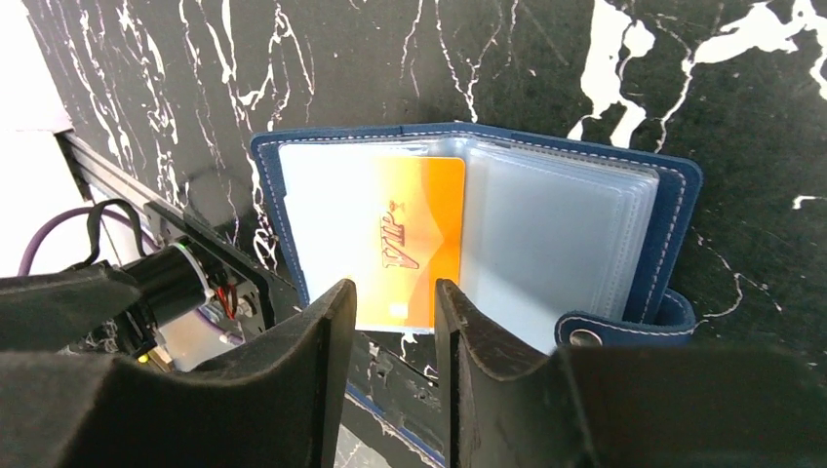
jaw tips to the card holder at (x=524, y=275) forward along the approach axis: 0.8 centimeters
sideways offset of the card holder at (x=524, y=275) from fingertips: right: 4.9 centimeters
